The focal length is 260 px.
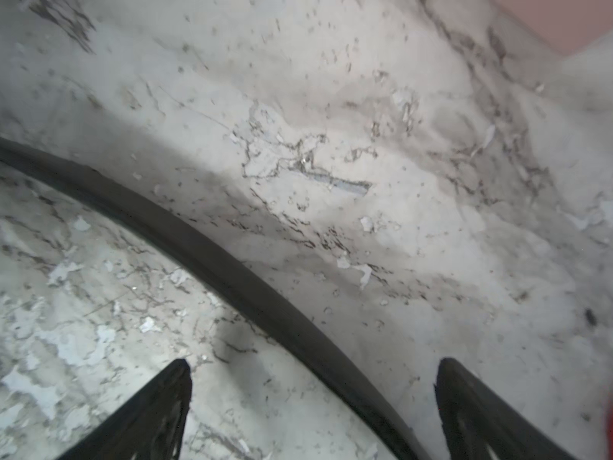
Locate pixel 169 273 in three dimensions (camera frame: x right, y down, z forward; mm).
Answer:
(-60, 18, 112)

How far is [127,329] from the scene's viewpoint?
11.2 centimetres

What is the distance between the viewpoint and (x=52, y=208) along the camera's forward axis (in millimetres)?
112

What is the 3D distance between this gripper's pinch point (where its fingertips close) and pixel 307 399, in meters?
0.025

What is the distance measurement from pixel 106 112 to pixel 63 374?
4.25 inches

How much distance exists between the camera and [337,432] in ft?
0.369

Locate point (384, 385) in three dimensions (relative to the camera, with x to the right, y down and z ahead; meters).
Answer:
(0.034, 0.063, 0.112)

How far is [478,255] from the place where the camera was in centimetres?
11.2

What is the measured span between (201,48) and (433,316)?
14.9 centimetres

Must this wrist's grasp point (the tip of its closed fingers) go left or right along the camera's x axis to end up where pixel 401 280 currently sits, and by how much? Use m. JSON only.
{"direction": "right", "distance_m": 0.041}

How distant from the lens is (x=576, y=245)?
112mm

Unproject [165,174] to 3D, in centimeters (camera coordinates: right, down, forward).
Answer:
(-6.1, -2.3, 11.2)

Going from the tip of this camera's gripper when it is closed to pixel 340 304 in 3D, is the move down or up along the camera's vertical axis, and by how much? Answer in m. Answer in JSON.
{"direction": "up", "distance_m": 0.020}

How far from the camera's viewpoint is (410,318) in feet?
0.369

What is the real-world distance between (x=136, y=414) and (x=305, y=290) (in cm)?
6.6

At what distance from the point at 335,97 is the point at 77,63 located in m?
0.113

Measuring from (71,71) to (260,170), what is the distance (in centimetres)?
9.2

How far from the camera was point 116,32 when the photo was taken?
0.112 metres

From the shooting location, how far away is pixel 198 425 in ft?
0.369

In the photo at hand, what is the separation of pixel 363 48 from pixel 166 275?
0.415 feet

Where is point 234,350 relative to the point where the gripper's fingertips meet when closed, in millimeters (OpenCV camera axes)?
(-32, -1, 17)

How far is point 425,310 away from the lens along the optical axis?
11.2cm
